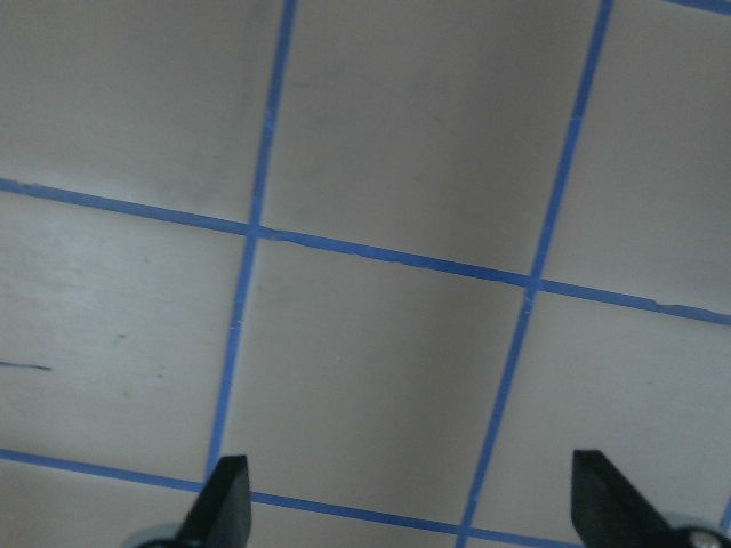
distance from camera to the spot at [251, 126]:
0.42m
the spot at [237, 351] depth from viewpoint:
0.45m
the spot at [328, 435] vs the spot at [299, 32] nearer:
The spot at [299, 32]
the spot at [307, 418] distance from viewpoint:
0.47m
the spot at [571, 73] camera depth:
0.41m
